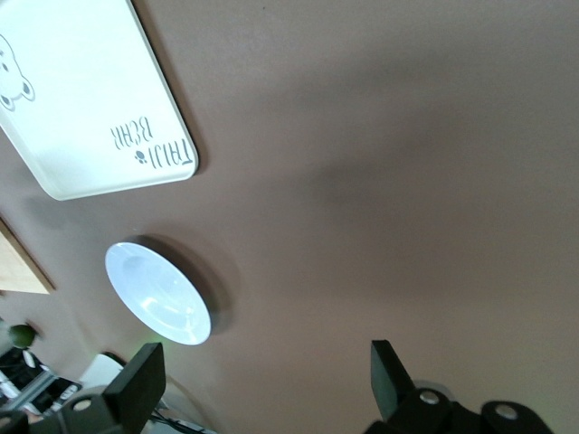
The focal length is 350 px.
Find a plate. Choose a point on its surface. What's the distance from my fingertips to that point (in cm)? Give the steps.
Where the fingertips would meet: pixel (268, 345), depth: about 16.4 cm
Plate: pixel (156, 291), depth: about 62.6 cm
Forward = object depth - fingertip depth = 62.6 - 16.4 = 46.2 cm
Right of the fingertips: about -23.2 cm
Down from the fingertips: about 7.2 cm
Distance = sqrt(forward^2 + right^2 + down^2) = sqrt(46.2^2 + (-23.2)^2 + 7.2^2) = 52.2 cm
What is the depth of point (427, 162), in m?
0.31
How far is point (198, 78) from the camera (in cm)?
37.0
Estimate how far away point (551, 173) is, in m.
0.27
